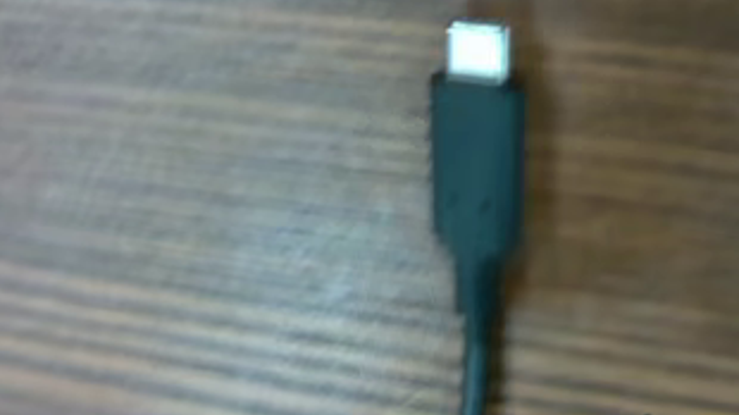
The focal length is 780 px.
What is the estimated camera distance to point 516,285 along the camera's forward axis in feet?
0.361

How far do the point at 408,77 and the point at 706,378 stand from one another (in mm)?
60

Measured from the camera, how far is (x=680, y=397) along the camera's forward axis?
108mm

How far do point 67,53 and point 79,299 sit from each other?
0.043 metres

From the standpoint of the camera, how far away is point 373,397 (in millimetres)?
128

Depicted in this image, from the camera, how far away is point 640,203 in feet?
0.323

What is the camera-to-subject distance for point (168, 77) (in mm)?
115

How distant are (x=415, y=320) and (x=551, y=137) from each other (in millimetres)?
37

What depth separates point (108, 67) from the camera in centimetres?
11.8

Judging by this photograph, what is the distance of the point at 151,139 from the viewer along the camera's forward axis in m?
0.120

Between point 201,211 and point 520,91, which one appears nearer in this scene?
point 520,91

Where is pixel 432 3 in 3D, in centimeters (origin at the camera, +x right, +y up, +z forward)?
(0.8, 2.6, 9.7)

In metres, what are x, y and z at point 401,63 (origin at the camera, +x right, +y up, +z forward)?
(0.005, 0.019, 0.102)

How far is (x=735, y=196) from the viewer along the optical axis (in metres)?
0.094

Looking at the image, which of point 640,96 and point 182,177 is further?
point 182,177

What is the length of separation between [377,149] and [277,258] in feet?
0.084

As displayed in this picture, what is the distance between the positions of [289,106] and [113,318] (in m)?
0.054

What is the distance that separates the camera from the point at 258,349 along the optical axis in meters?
0.131

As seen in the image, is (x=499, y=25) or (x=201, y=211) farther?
(x=201, y=211)

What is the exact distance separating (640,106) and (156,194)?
0.241ft

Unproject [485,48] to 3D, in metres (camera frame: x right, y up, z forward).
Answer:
(0.014, 0.020, 0.095)
